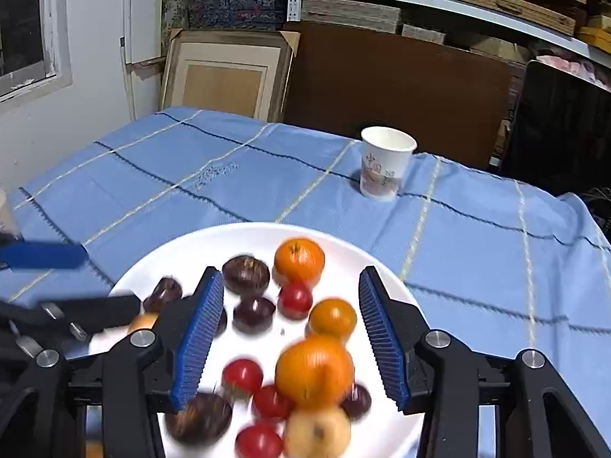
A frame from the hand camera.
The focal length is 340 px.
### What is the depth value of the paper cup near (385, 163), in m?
~0.41 metres

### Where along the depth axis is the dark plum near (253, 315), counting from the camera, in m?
~0.25 metres

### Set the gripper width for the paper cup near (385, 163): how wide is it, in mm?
~61 millimetres

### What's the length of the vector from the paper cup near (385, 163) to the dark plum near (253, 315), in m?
~0.25 metres

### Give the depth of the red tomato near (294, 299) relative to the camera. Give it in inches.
~10 inches

